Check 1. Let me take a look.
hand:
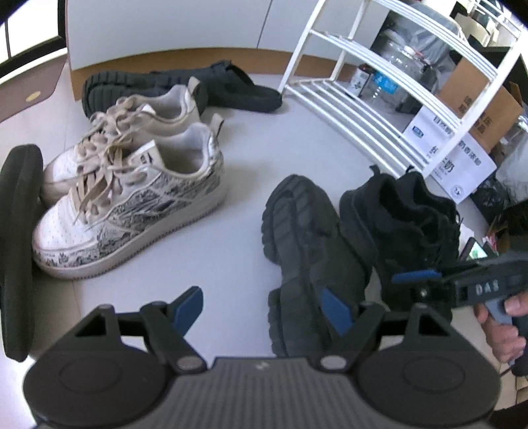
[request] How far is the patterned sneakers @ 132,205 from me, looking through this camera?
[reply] 0.216 metres
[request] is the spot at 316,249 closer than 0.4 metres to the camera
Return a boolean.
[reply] true
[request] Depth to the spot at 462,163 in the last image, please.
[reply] 0.465 metres
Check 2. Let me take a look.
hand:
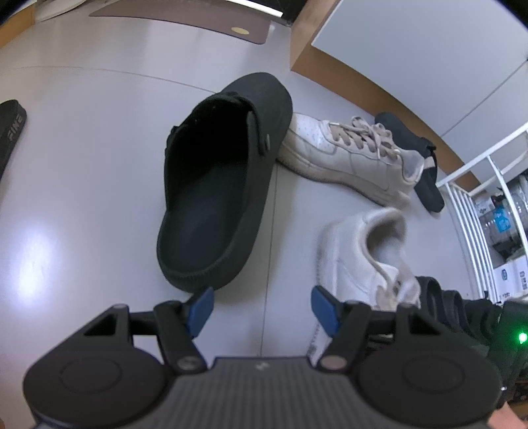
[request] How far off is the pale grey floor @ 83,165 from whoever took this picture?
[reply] 0.206 metres
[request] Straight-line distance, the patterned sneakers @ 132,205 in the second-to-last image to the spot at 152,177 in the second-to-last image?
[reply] 0.036 metres
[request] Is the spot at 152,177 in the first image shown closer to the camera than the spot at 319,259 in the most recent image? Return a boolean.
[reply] true
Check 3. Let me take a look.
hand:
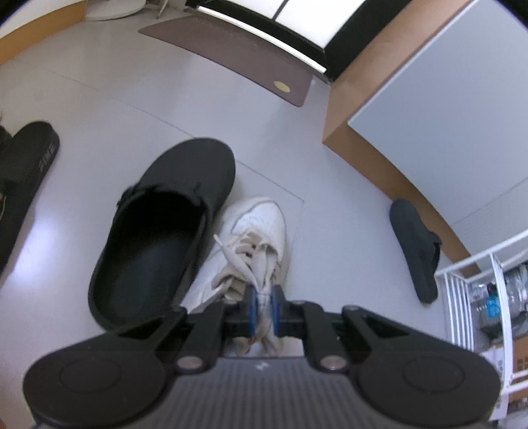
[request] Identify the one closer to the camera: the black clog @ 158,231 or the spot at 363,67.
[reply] the black clog @ 158,231
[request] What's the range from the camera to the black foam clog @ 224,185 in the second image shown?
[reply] 0.229 metres
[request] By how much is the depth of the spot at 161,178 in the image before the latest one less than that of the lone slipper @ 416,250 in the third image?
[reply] 0.237 metres
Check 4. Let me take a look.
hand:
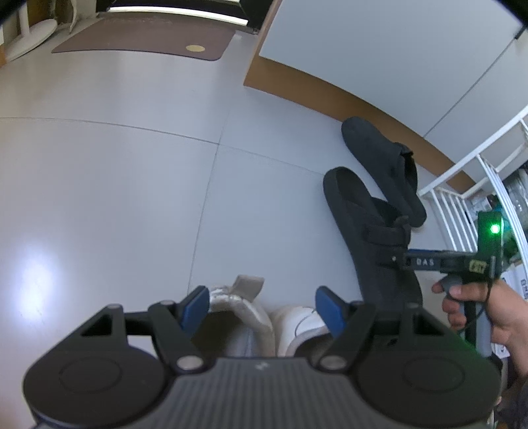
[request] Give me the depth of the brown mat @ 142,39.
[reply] 0.450 metres
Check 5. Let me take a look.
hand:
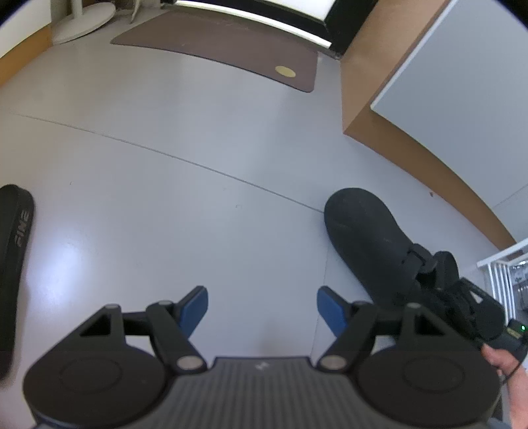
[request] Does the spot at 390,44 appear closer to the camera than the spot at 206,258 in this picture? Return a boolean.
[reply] false
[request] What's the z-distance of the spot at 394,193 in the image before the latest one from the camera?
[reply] 0.414 metres
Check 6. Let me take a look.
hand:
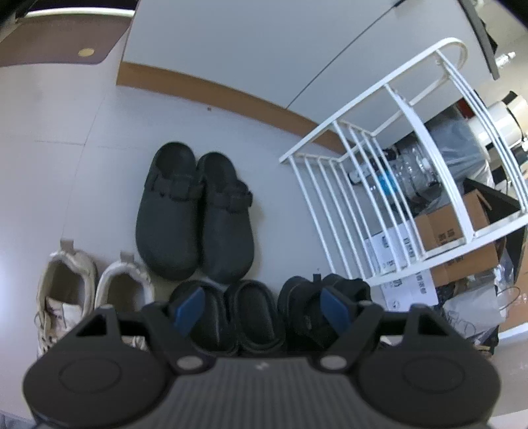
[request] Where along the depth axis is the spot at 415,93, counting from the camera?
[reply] 0.529 metres
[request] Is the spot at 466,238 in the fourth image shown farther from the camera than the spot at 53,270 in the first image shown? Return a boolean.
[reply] true
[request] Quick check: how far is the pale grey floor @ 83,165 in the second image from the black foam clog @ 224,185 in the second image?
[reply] 0.167 metres
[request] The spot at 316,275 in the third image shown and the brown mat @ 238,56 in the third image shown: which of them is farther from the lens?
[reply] the brown mat @ 238,56 in the third image shown
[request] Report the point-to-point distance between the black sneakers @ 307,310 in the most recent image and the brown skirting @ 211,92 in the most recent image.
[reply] 0.544 metres
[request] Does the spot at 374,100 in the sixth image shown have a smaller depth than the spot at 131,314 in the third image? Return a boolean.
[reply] false
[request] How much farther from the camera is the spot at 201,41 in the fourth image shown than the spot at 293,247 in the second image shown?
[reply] 0.236 metres
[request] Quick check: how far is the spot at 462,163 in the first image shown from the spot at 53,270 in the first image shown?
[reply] 0.830 metres
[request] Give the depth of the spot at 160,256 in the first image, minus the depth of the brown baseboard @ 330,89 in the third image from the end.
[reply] -0.177 metres
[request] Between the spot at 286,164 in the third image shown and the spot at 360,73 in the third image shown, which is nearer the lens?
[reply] the spot at 286,164 in the third image shown
